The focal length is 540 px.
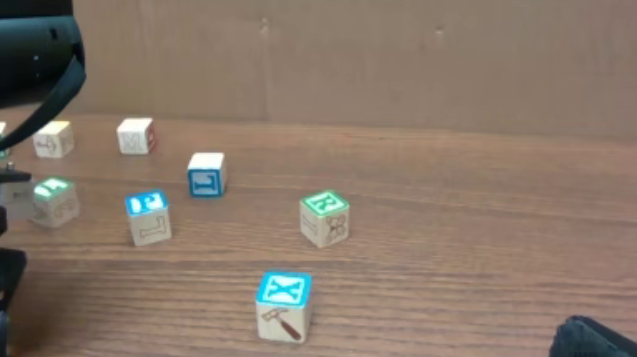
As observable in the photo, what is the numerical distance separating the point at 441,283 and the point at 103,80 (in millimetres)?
488

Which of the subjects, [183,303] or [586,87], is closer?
[183,303]

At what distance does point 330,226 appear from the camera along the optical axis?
422 mm

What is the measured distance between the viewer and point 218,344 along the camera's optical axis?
340mm

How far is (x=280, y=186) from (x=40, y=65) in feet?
0.918

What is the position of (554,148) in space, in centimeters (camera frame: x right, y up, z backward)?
(24.8, 3.2, -57.8)

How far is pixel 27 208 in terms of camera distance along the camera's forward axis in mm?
445

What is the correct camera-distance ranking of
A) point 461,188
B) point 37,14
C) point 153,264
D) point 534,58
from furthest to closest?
point 534,58 > point 461,188 > point 153,264 > point 37,14

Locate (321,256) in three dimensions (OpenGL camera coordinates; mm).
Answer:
(2, -59, -417)

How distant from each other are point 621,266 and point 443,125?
10.20 inches

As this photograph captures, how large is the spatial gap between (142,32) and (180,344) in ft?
1.350

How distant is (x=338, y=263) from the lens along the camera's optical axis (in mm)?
411

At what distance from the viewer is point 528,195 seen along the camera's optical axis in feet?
1.626

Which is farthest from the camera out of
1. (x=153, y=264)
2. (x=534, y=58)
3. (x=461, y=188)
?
(x=534, y=58)

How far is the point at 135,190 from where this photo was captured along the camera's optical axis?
1.658 ft

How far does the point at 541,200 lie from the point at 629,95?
186mm

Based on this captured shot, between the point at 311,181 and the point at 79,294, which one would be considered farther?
the point at 311,181

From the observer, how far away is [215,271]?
0.401 meters

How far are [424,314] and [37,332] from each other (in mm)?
253

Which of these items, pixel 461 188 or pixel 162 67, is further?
pixel 162 67

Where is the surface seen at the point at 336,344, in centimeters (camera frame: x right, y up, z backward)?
(1.1, -10.2, -34.0)

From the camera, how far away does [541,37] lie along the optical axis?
21.82 inches

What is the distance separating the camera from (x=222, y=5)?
588mm
